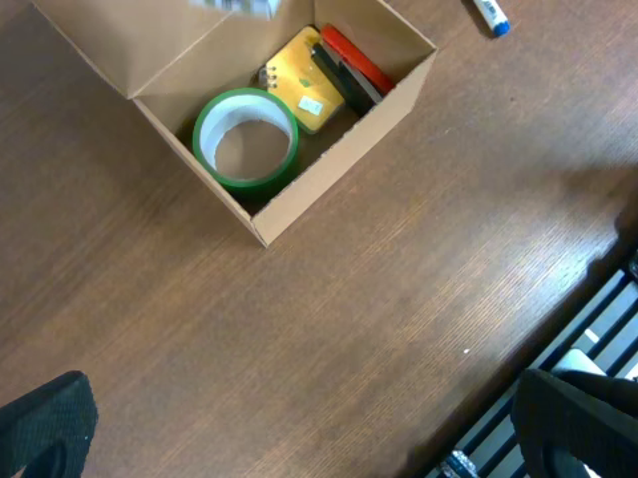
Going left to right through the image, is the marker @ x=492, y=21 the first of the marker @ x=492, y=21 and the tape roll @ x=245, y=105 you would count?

No

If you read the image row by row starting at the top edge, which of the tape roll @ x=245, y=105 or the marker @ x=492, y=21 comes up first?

The marker

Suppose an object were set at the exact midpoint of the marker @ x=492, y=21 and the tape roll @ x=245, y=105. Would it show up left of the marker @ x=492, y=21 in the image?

Yes

